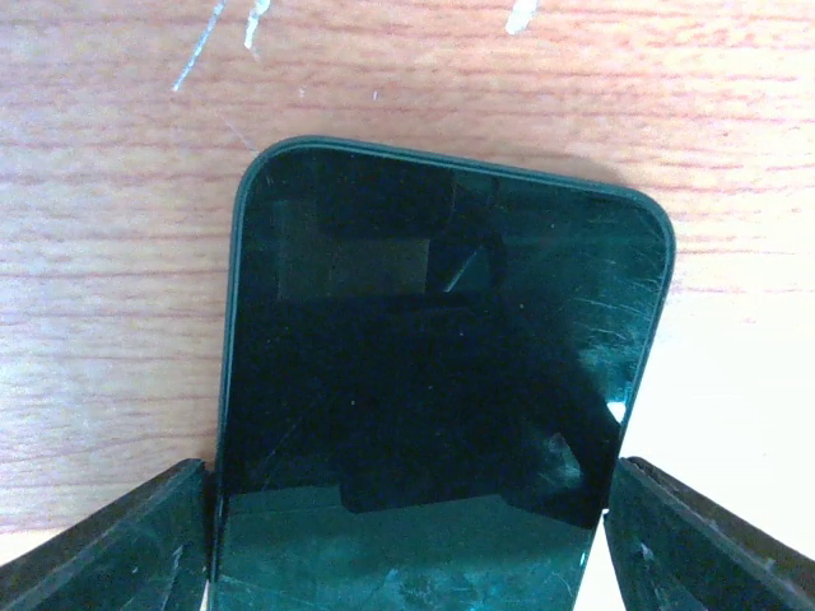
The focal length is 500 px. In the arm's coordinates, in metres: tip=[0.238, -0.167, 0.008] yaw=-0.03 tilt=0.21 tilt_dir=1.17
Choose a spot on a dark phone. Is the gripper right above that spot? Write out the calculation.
Dark phone: pixel (439, 357)
Where the gripper would land: (410, 489)
Gap right in the image ≈ 0.006 m
Gap up in the image ≈ 0.027 m
Image right, in the arm's axes = (cos(yaw), sin(yaw)) = (cos(-0.03), sin(-0.03)) = (1.000, -0.030)
Image up, in the arm's axes = (-sin(yaw), cos(yaw)) = (0.030, 1.000)
Move = gap right · image right + gap up · image up = 0.006 · (1.000, -0.030) + 0.027 · (0.030, 1.000) = (0.007, 0.027) m
Goal = tip + move = (0.238, -0.167) + (0.007, 0.027) = (0.245, -0.140) m
Distance to move = √(0.007² + 0.027²) = 0.028 m
Lined up (within 0.02 m)? 0.028 ≥ 0.02, so no
